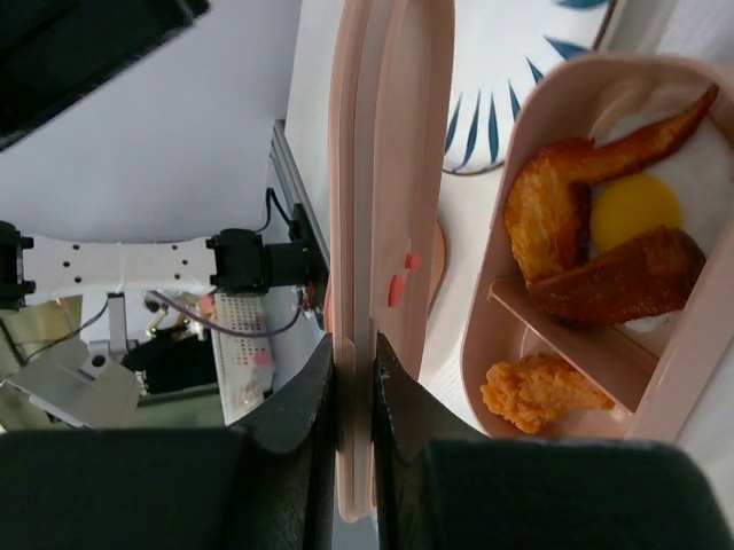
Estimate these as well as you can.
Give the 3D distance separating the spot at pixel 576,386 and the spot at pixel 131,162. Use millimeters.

802 mm

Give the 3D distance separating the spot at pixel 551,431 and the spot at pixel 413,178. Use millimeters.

163 mm

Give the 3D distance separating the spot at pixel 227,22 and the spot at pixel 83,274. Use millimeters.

426 mm

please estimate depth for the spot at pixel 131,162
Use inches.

Somewhere near 30.5 in.

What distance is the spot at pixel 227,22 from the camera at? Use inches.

Looks like 25.8 in.

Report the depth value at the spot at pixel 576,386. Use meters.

It's roughly 0.207 m from the lens.

